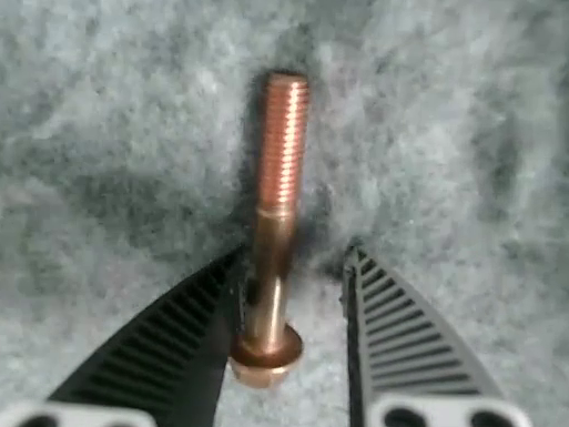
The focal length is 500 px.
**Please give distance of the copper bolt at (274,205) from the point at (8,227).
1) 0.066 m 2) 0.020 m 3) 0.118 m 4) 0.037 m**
1)

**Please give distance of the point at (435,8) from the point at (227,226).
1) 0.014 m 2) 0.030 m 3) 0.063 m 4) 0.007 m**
3)

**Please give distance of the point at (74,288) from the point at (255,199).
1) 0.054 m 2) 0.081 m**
1)

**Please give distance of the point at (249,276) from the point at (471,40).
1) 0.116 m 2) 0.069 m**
2)

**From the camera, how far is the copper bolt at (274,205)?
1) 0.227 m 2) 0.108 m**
2)

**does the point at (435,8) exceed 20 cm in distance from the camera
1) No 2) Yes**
1)

